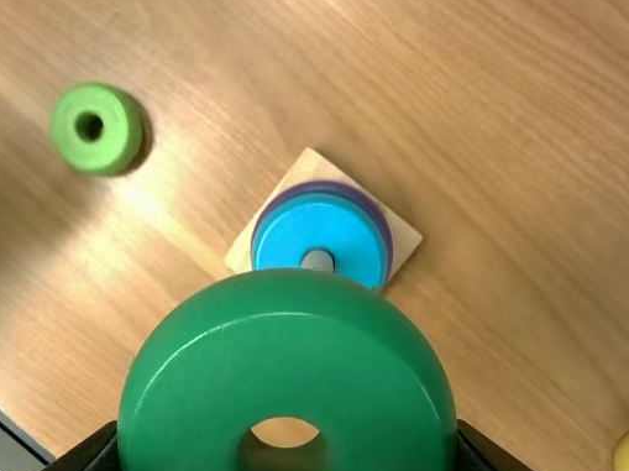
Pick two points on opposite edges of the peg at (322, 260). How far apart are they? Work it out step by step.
True size ~ 1.4 cm
Edges: (303, 257), (333, 262)
Apparent size = sqrt((333 - 303)**2 + (262 - 257)**2) = 30 px
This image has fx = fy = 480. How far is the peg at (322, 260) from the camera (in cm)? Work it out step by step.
Distance from the camera = focal length * true size / apparent size = 480 * 1.4 / 30 = 22.4 cm
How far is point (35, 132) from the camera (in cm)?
29.9
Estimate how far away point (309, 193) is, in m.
0.238
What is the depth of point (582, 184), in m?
0.278
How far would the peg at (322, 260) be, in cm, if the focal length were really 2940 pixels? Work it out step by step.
Distance from the camera = focal length * true size / apparent size = 2940 * 1.4 / 30 = 137.2 cm
